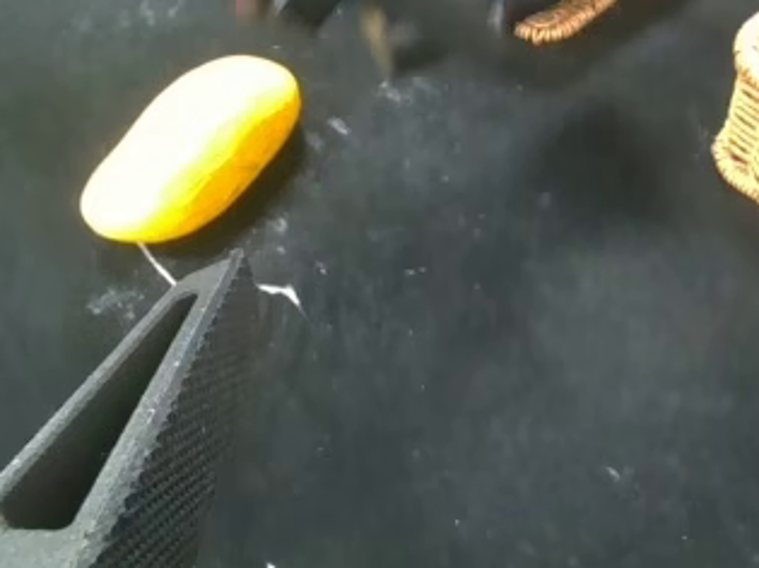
Q1. I'm wondering whether the yellow lemon-like fruit @ [206, 138] is less wide than 26 mm.
A1. no

Q2. How far off is the yellow lemon-like fruit @ [206, 138] from whoever took this picture? A rough figure will do.
A2. 369 mm

